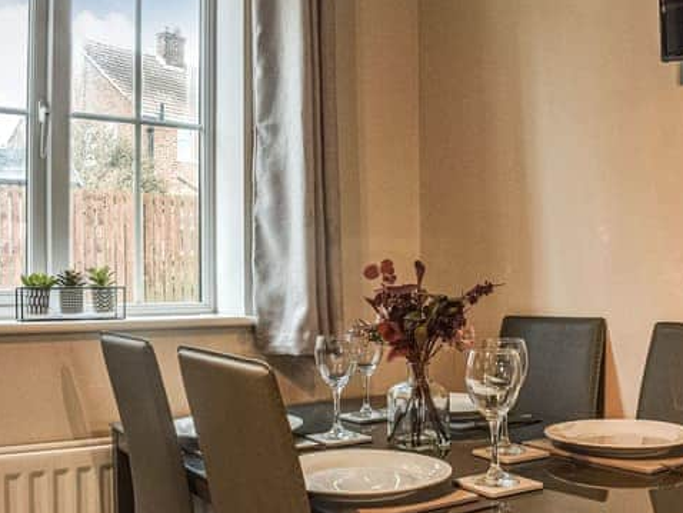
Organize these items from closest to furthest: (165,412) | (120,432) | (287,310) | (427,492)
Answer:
(427,492) < (165,412) < (120,432) < (287,310)

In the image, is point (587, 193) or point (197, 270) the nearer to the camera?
point (587, 193)

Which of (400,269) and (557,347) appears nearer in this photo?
(557,347)

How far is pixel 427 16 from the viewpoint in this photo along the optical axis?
108 inches

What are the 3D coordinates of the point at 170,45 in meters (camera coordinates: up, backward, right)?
(0.69, -2.60, -0.56)

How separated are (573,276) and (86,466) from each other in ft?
4.55

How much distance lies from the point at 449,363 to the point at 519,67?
3.28 ft

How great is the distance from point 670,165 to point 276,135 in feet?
3.65

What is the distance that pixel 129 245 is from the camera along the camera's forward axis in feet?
8.03

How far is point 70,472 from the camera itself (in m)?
1.99

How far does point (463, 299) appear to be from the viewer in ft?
5.15

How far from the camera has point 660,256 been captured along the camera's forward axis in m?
1.93

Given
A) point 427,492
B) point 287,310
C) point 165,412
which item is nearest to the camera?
point 427,492

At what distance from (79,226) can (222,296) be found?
49 centimetres

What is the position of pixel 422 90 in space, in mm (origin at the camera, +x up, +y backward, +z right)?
(575, -2770, 280)

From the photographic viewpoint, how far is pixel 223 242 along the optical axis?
8.39 feet

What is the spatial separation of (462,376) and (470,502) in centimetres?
146

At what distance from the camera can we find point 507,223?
2.38 metres

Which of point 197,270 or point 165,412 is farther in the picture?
point 197,270

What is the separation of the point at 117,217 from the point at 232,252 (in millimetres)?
365

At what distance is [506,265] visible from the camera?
2390mm

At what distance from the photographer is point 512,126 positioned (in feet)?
7.81

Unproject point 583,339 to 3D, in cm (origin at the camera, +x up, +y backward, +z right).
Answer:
(-22, -205, 63)
